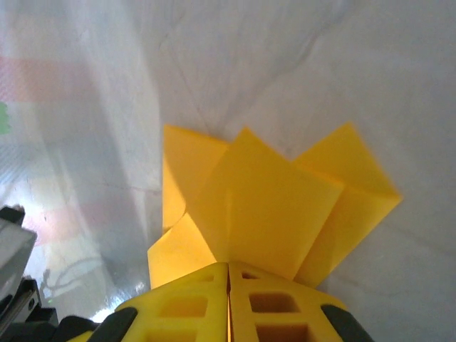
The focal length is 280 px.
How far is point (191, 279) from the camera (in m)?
0.078
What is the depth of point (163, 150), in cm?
10.6
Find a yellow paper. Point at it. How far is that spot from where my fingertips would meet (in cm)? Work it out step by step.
Where the fingertips would meet: pixel (229, 277), depth: about 9.3 cm
Yellow paper: pixel (260, 210), depth: about 7.5 cm
Forward = object depth - fingertip depth = 7.5 - 9.3 = -1.8 cm
Right of the fingertips: about 0.8 cm
Down from the fingertips: about -2.5 cm
Distance = sqrt(forward^2 + right^2 + down^2) = sqrt((-1.8)^2 + 0.8^2 + (-2.5)^2) = 3.2 cm
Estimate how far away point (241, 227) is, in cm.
8.1
